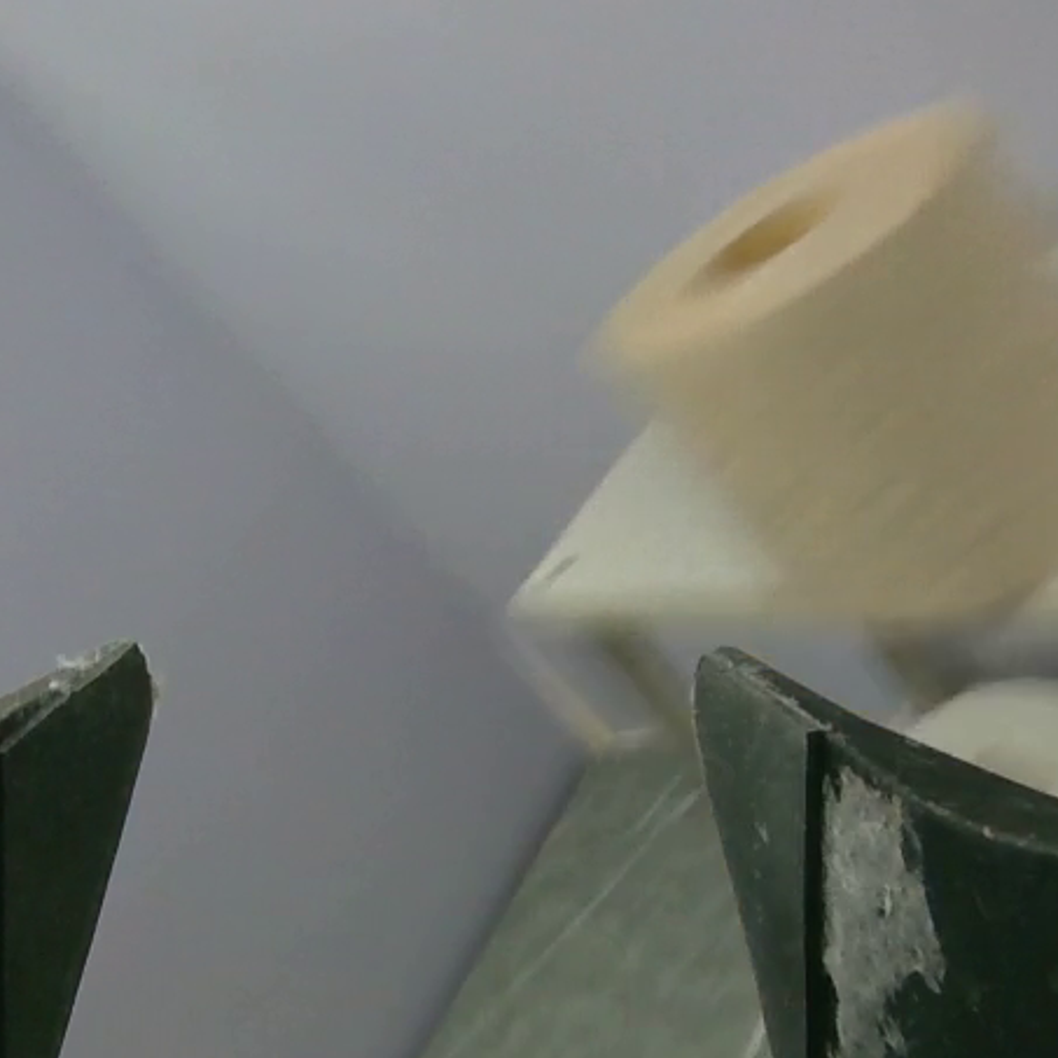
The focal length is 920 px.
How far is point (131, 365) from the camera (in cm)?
69.7
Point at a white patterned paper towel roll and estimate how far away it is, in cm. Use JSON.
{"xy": [1054, 736], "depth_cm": 39.9}
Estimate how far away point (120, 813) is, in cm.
13.6
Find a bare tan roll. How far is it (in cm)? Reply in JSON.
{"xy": [867, 349], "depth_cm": 23.2}
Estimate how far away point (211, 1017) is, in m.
0.681
